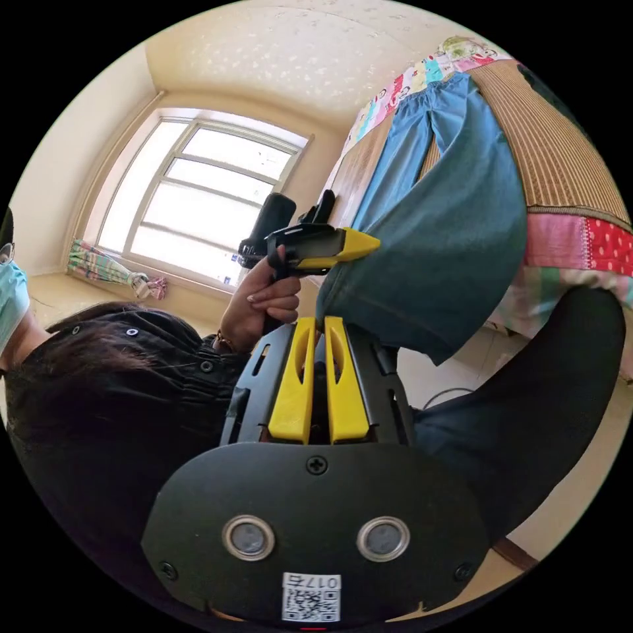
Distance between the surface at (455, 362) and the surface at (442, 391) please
Around 0.14 m
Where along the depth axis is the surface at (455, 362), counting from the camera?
Around 0.65 m
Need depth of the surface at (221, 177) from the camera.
Around 1.28 m
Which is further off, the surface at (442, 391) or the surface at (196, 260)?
The surface at (196, 260)
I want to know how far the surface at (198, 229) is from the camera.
Around 1.34 m
